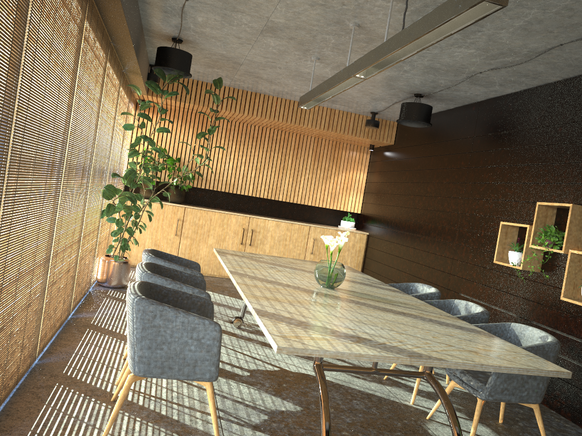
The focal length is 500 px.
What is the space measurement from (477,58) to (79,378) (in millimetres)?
4950

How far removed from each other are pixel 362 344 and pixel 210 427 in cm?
142

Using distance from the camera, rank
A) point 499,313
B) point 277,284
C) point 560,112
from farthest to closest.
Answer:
1. point 499,313
2. point 560,112
3. point 277,284

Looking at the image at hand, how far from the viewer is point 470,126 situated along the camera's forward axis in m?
7.28

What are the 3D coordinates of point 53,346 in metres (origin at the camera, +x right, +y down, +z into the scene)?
(-2.19, 1.18, 4.65)

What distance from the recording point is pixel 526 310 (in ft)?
18.5

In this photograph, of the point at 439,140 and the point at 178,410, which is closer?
the point at 178,410

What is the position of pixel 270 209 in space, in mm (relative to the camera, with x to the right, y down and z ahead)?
(-426, -174, 10631)

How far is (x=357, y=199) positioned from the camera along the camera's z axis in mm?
10845

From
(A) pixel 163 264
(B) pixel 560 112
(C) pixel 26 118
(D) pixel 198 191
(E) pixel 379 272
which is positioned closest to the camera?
(C) pixel 26 118

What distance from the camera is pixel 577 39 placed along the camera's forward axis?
4.48 meters

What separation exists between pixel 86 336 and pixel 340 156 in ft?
22.6

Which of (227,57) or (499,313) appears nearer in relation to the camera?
(499,313)

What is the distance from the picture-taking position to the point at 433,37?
10.9 feet

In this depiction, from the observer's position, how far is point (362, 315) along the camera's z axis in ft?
12.1

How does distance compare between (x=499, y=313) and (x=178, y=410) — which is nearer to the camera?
(x=178, y=410)

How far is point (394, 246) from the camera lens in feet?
29.8

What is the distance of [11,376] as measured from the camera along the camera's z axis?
11.4ft

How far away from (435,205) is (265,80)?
333cm

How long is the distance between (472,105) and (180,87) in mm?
4807

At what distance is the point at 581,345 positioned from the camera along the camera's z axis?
4.86 meters

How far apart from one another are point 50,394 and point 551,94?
584cm

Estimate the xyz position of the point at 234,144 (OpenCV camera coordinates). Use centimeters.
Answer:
(-114, -148, 1016)
